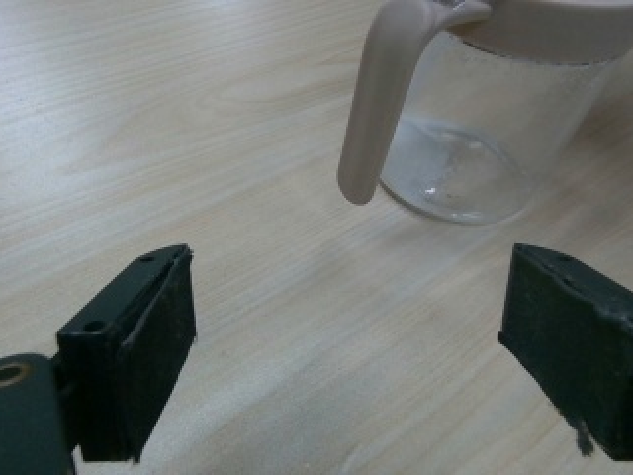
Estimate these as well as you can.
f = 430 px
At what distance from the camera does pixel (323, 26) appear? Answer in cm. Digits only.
30.5
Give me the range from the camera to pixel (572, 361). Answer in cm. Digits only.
7.5
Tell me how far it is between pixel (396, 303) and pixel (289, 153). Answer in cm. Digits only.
9.3
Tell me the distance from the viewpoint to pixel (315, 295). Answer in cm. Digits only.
15.9
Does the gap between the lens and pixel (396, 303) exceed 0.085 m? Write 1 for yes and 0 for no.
1
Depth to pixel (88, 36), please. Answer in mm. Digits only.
263
